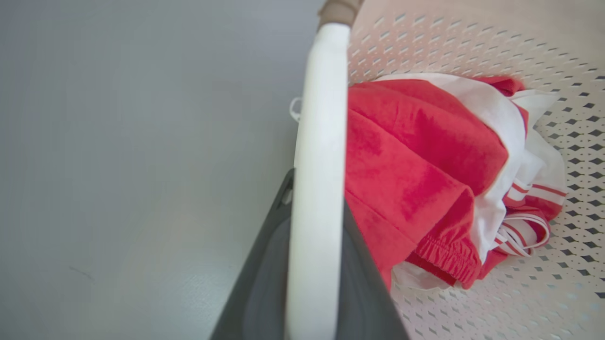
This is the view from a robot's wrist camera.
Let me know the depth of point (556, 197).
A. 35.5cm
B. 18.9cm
B.
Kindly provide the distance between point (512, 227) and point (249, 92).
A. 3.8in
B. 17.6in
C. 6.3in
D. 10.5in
D.
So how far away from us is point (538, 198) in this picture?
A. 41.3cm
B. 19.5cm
B.
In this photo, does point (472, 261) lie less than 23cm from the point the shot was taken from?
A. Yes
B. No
A.
